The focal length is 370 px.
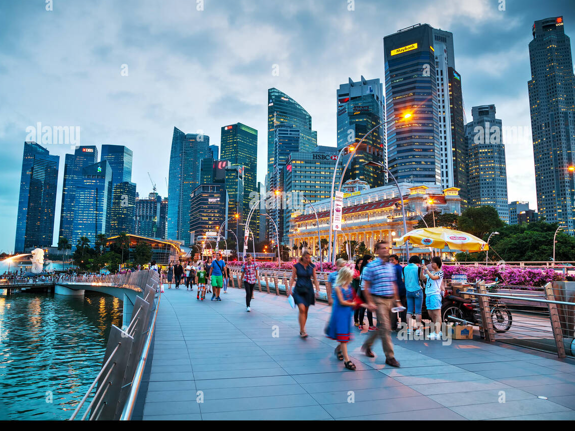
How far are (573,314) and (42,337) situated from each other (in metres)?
28.4

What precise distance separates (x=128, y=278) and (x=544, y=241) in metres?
45.3

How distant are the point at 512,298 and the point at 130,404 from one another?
24.0 feet

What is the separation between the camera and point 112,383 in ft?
10.1

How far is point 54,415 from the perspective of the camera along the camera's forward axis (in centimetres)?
1071

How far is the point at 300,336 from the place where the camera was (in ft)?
28.6

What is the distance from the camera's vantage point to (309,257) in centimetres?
890

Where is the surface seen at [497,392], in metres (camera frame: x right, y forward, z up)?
(2.72, 4.81, -2.30)

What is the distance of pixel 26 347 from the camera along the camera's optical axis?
67.3ft

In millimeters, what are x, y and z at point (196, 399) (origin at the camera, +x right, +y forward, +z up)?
(-1085, 4326, -2202)

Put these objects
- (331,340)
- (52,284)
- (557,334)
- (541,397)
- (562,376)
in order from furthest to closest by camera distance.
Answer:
(52,284)
(331,340)
(557,334)
(562,376)
(541,397)

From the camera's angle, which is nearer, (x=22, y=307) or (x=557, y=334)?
(x=557, y=334)

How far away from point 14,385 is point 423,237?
1648 centimetres

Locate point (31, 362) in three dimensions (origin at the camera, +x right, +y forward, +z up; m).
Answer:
(-12.25, 17.12, -7.05)

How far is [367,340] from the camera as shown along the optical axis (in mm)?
6842

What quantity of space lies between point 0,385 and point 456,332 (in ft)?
52.7

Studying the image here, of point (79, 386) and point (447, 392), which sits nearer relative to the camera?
point (447, 392)

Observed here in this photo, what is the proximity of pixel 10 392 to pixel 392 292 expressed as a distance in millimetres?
14293

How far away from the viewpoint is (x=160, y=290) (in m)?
22.3

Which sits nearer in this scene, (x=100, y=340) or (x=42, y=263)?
(x=100, y=340)

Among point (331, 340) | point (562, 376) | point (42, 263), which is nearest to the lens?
point (562, 376)

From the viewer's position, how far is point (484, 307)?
8.27 metres

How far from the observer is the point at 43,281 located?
61.9m
